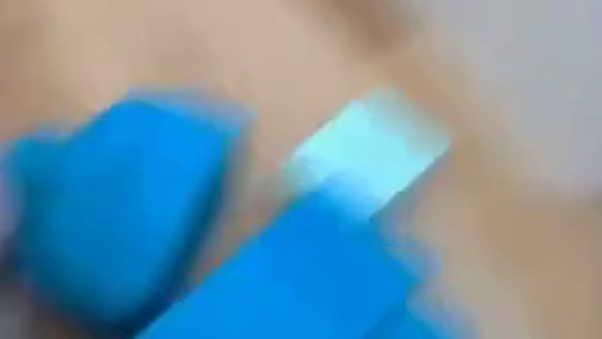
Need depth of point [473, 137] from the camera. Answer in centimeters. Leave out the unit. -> 26.3
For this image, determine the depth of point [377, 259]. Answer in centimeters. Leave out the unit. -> 19.6
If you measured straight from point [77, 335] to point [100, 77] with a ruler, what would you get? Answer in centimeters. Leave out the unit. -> 9.4
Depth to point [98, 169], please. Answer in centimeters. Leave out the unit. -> 20.2
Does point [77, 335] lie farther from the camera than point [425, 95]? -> No
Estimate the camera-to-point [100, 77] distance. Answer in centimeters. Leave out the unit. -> 25.8
